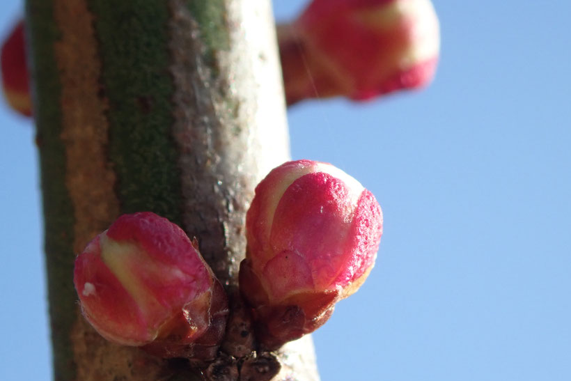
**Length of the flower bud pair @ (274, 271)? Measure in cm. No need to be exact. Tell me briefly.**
Estimated 1 cm.

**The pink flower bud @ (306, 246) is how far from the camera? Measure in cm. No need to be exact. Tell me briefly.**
About 4 cm.

